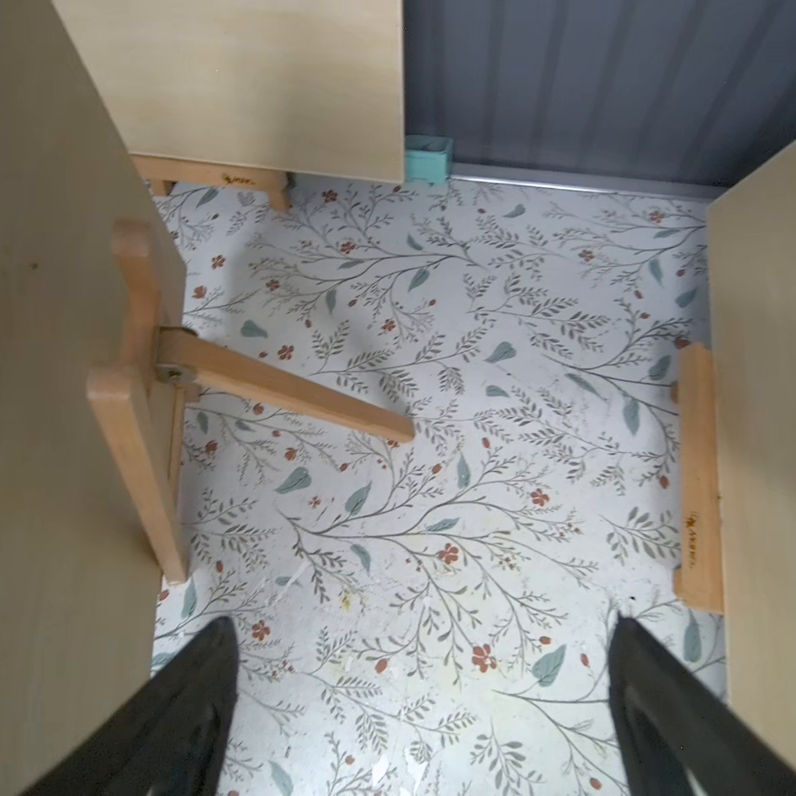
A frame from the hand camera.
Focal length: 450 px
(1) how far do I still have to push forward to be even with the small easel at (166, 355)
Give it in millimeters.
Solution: Roughly 146mm.
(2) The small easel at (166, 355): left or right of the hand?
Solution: Should be left.
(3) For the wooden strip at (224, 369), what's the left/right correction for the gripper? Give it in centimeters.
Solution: For the wooden strip at (224, 369): 11.2cm to the left.
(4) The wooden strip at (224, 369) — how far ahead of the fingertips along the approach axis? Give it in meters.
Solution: Looks like 0.159m.
